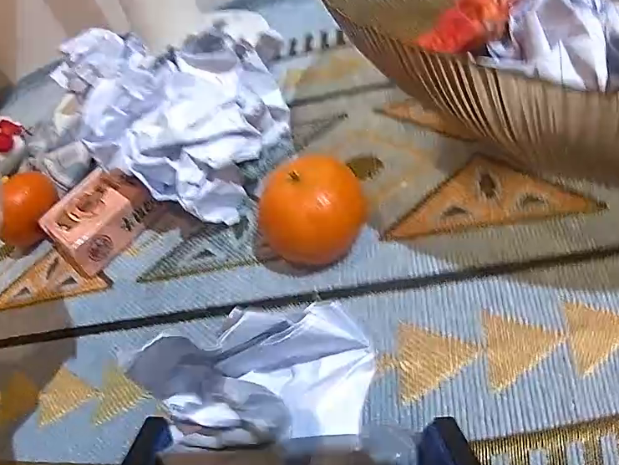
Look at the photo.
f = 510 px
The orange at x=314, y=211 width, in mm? 36 mm
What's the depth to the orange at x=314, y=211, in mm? 170 mm
